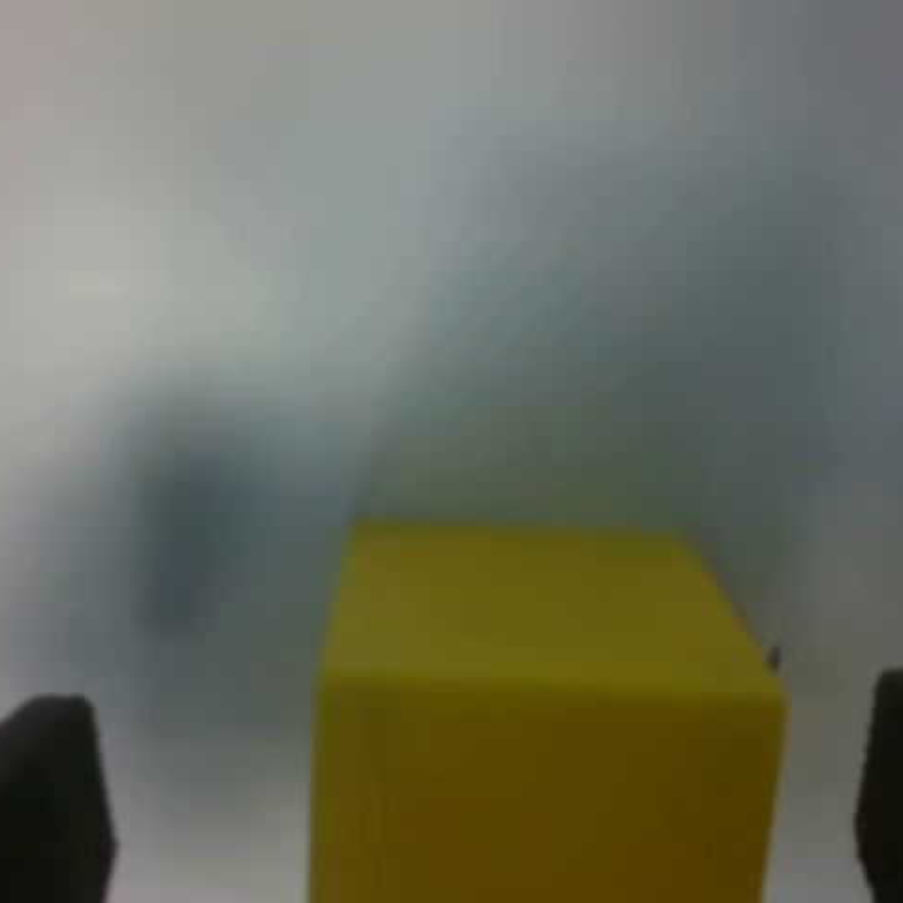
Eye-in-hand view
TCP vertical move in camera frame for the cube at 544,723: up
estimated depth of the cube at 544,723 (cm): 9.3
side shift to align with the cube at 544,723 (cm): right 0.5
